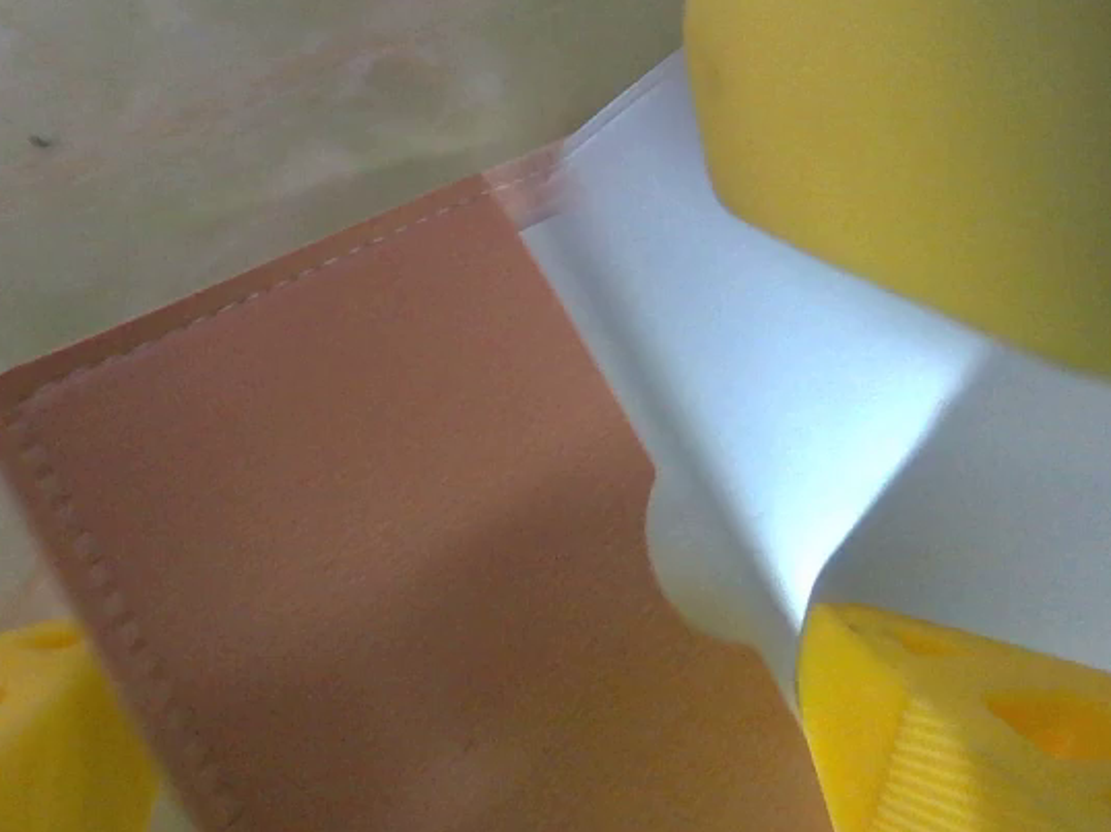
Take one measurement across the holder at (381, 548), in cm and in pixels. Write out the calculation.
Physical size ≈ 5.8 cm
Edges: (152, 748), (651, 474)
Size in pixels = √((651 − 152)² + (748 − 474)²) = 569 px
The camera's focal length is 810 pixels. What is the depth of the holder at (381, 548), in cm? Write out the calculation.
Distance from the camera = focal length × physical size ÷ size in pixels = 810 × 5.8 ÷ 569 = 8.3 cm
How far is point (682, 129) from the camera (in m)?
0.105
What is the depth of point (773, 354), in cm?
10.0
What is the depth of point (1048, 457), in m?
0.096
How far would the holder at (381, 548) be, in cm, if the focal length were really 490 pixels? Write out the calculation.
Distance from the camera = focal length × physical size ÷ size in pixels = 490 × 5.8 ÷ 569 = 5.0 cm
